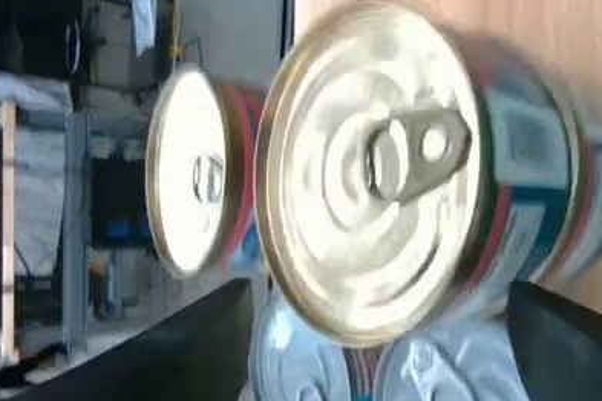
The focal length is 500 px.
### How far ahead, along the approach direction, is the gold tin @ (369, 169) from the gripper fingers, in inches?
0.7

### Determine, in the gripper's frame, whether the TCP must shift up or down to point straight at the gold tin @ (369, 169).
up

